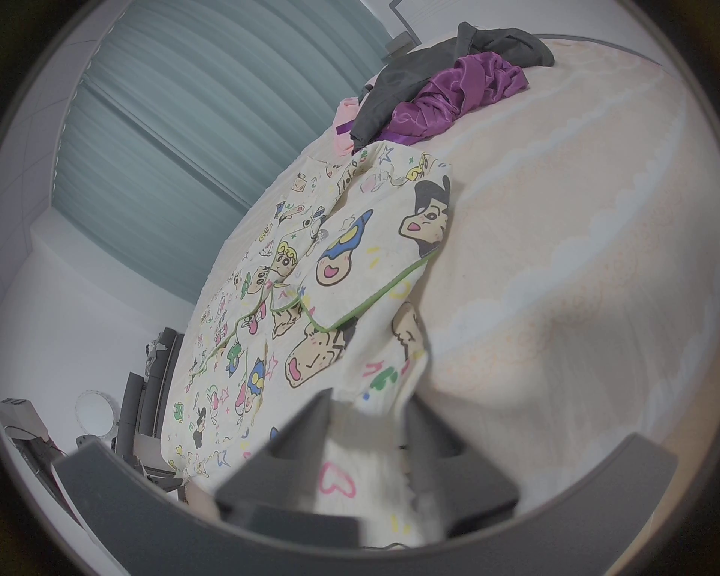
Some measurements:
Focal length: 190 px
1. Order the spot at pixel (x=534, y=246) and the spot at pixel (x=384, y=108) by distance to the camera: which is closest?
the spot at pixel (x=534, y=246)
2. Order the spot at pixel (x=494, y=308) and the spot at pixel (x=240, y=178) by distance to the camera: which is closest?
the spot at pixel (x=494, y=308)
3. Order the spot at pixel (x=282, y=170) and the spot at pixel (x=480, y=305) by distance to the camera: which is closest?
the spot at pixel (x=480, y=305)
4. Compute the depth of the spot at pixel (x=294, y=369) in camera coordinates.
4.6 inches
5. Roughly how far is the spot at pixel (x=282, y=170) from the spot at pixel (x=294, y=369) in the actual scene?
65.0 inches
